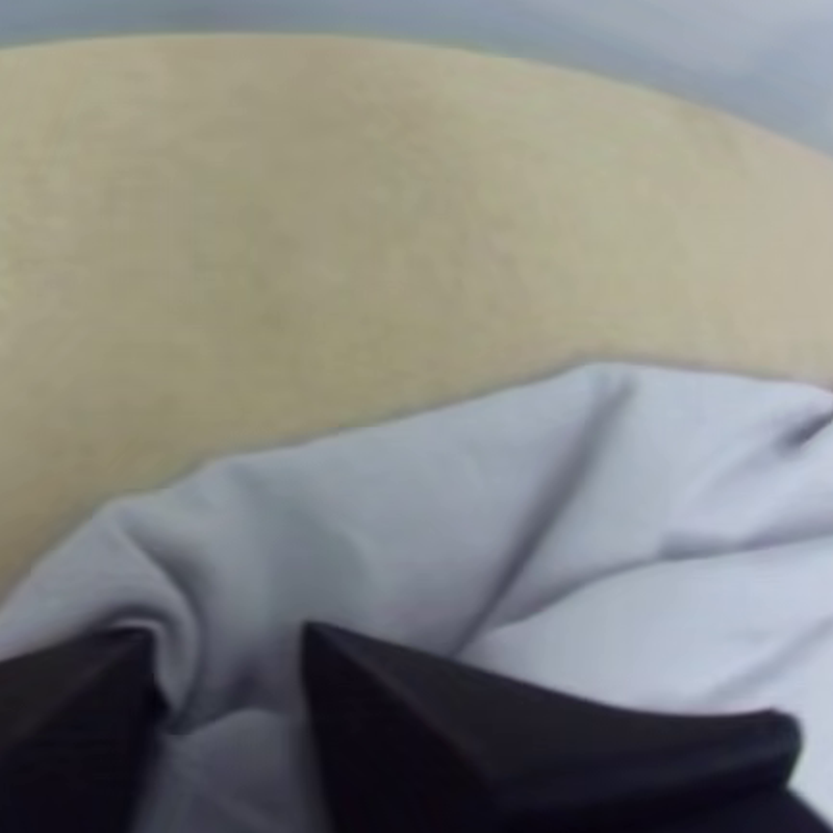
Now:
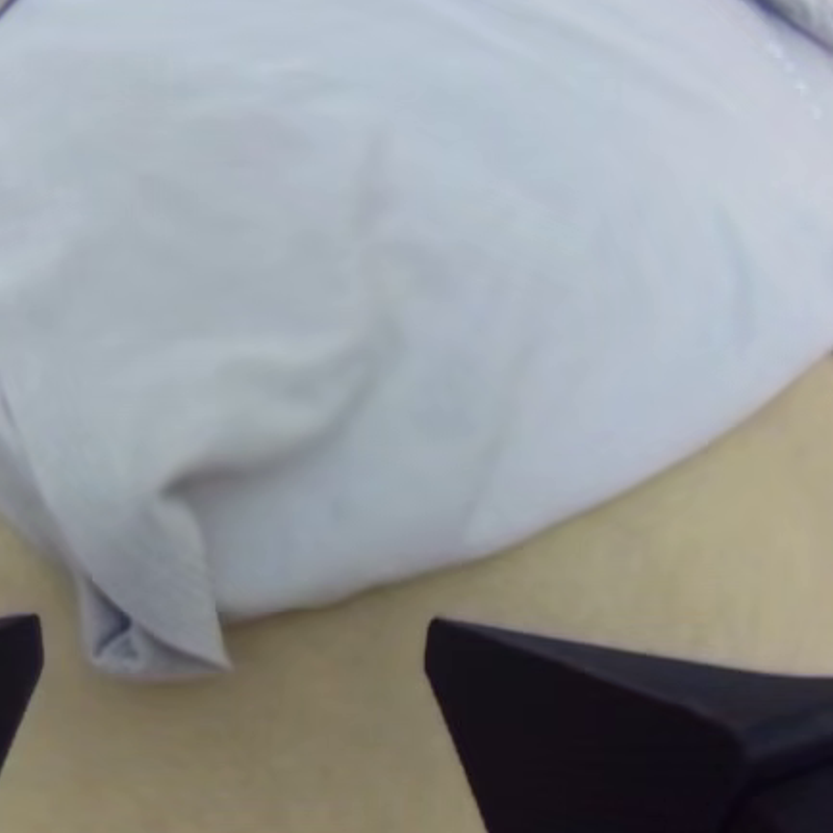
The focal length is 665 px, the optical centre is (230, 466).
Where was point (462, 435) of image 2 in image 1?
out of view
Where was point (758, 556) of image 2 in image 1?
out of view
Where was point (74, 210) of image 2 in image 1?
out of view
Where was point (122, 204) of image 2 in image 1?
out of view
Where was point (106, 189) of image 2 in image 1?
out of view
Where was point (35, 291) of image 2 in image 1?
out of view
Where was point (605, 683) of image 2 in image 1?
on the gripper
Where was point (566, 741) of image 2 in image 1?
on the gripper
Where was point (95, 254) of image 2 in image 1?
out of view
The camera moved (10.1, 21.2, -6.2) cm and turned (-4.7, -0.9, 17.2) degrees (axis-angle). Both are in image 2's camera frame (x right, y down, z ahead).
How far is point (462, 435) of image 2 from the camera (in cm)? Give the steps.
Same point in image 1: out of view, so can't triangulate
Estimated depth ≈ 18.3 cm
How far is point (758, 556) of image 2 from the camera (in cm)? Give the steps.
Same point in image 1: out of view, so can't triangulate
Estimated depth ≈ 19.3 cm
